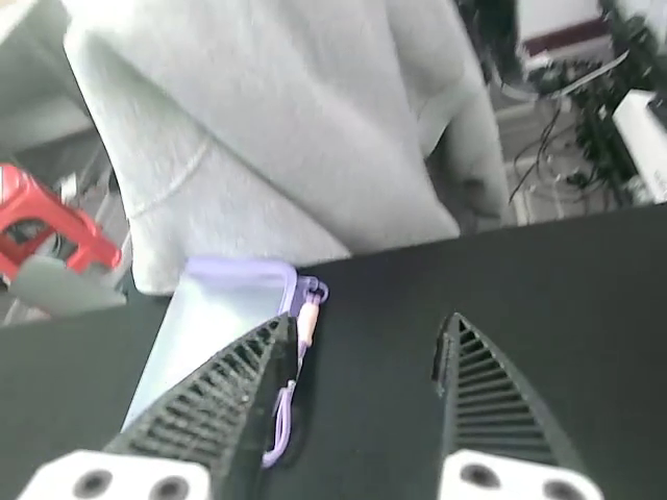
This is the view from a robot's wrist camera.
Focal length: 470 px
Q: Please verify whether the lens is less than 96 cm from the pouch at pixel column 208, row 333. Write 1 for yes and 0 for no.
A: 1
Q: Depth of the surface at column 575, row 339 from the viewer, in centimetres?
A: 31.0 cm
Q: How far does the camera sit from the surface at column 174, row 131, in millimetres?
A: 326 mm
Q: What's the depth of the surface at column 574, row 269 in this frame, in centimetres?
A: 33.5 cm
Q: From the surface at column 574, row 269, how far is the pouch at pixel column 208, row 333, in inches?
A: 11.9 in
